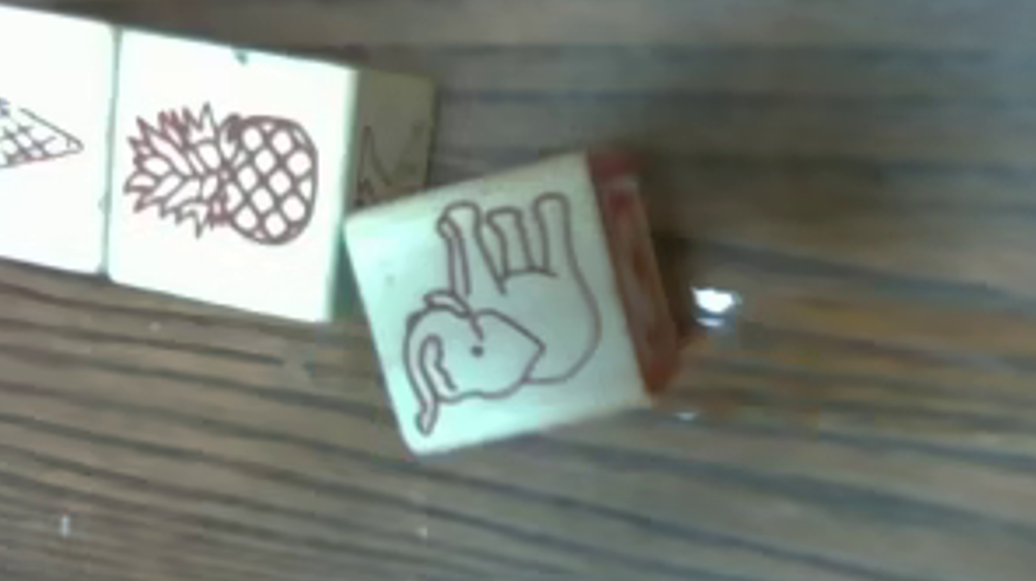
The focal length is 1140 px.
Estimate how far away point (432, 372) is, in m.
0.13
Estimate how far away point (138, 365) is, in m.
0.17
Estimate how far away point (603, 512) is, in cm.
16.6
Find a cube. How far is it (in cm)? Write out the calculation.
Location: (505, 264)
Endpoints: (483, 180), (548, 424)
Span in the image = √((548 - 483)² + (424 - 180)²) = 253 px
Physical span ≈ 2.9 cm
Depth = focal length · physical span / span in the image = 1140 · 2.9 / 253 = 13.1 cm
